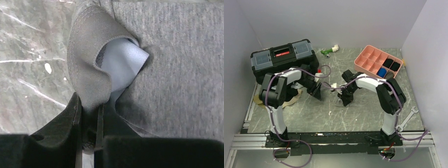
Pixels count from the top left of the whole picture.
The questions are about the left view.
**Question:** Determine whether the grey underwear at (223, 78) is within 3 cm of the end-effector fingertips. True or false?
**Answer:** False

